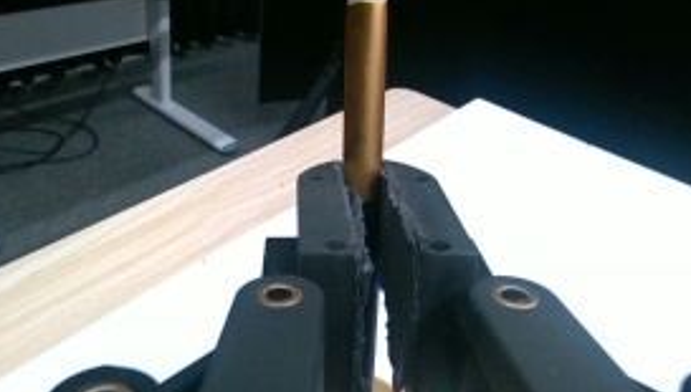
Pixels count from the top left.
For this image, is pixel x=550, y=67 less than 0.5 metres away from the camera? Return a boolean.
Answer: False
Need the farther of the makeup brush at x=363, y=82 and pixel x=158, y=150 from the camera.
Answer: Pixel x=158, y=150
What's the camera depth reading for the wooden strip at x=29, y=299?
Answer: About 0.3 metres
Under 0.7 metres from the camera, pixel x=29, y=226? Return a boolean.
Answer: False
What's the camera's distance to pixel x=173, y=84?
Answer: About 2.1 metres
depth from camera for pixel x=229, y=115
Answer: About 2.0 metres
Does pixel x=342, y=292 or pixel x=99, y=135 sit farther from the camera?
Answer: Pixel x=99, y=135
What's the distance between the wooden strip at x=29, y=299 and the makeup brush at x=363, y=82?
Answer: About 0.3 metres
